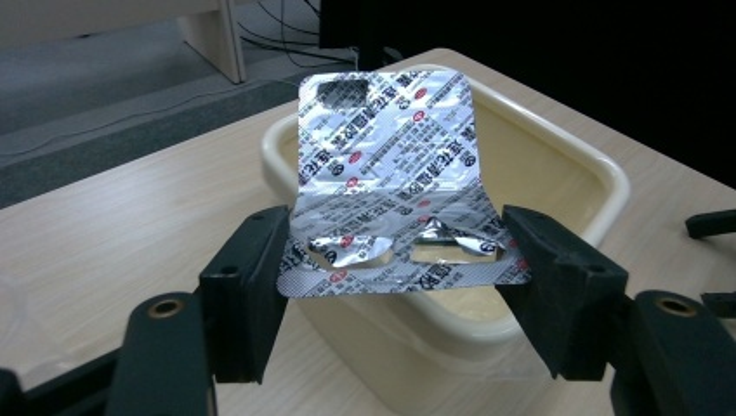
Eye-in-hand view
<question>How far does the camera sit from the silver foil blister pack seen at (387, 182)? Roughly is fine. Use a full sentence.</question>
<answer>Seen from the camera, the silver foil blister pack seen at (387, 182) lies at a depth of 10 centimeters.</answer>
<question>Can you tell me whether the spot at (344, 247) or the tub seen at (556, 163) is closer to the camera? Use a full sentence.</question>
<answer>Of the two, the spot at (344, 247) and the tub seen at (556, 163), the one nearest the camera is the spot at (344, 247).</answer>
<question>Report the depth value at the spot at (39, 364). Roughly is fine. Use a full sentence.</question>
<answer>From the lens, the spot at (39, 364) is about 25 centimeters away.</answer>
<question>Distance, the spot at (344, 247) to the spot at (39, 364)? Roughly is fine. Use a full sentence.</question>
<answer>The segment joining the spot at (344, 247) and the spot at (39, 364) has a length of 29 centimeters.</answer>
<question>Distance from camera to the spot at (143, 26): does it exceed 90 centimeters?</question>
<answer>yes</answer>
